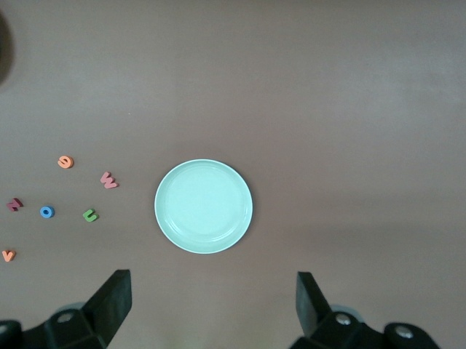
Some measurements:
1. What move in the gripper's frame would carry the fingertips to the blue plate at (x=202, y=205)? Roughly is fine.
Left: 5 centimetres; down: 5 centimetres; forward: 42 centimetres
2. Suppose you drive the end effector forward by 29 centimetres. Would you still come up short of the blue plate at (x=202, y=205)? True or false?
True
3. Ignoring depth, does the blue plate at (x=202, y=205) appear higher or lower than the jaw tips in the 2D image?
Higher
